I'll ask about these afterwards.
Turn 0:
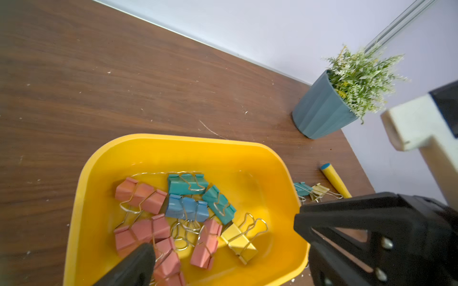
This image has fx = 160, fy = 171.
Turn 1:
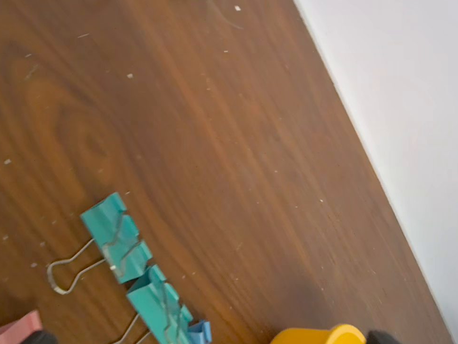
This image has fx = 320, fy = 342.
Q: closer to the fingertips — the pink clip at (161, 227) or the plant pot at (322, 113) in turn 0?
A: The pink clip.
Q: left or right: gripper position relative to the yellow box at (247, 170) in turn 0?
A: Left.
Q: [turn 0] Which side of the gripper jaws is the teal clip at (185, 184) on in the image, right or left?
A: Left.
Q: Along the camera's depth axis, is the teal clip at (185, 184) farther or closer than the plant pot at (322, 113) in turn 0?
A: Closer.
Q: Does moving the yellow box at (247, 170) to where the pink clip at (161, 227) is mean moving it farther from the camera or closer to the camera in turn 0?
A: Closer.
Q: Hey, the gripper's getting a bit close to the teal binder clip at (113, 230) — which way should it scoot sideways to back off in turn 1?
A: Right.
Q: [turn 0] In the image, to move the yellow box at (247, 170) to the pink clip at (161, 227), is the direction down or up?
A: Down.
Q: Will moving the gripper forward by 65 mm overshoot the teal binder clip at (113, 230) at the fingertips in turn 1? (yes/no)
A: No.
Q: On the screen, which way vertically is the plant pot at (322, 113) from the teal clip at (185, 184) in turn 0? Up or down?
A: Up.
